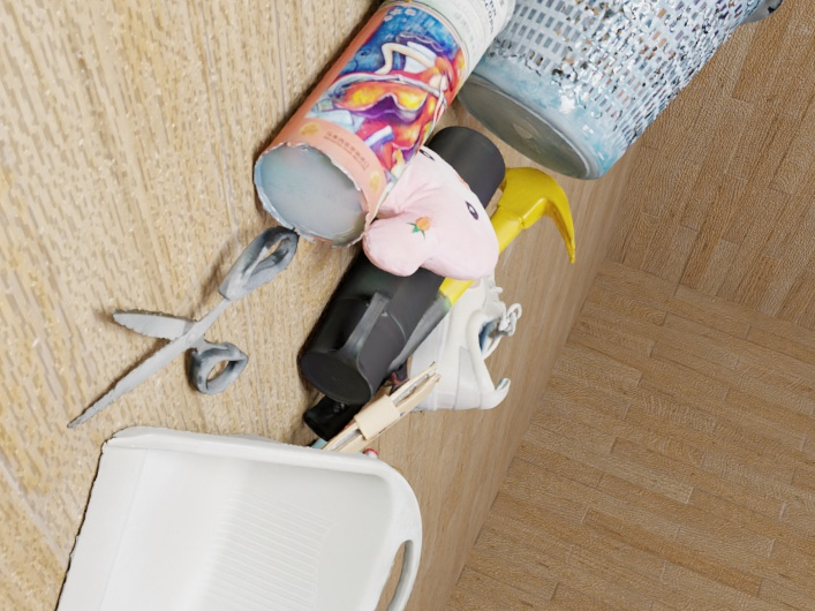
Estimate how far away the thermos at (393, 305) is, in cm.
80.2
